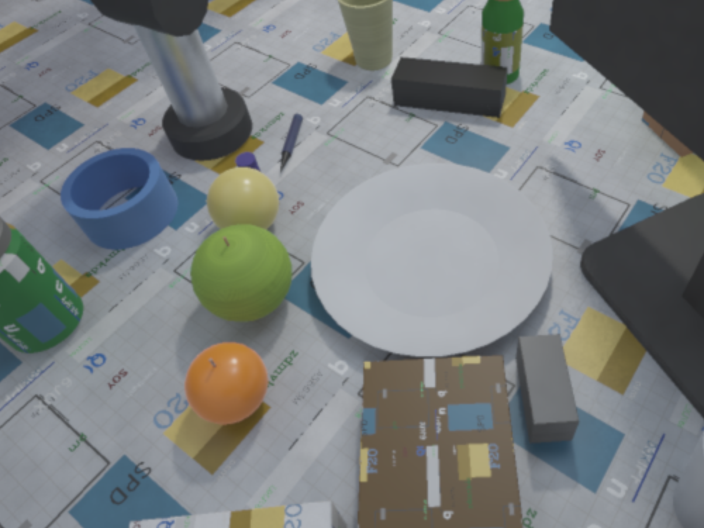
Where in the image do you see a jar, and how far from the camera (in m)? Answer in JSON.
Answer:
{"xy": [0, 279], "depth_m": 0.483}

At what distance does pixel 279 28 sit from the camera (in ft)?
2.689

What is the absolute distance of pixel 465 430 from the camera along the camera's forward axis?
0.412 meters

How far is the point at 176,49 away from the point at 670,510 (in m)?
0.570

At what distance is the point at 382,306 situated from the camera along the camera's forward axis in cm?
52.5

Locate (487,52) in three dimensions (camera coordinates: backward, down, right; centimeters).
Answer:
(-66.0, -24.0, 15.5)

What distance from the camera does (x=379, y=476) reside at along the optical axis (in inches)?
15.91

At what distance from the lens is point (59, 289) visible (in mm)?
540

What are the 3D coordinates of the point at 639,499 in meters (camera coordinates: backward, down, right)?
(-0.404, 0.164, 0.201)

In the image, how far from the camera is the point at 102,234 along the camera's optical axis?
60.1 cm

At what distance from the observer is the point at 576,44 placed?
0.518 m

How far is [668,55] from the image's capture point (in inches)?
16.48

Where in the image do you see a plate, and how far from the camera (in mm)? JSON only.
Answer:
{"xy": [431, 259], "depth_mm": 548}
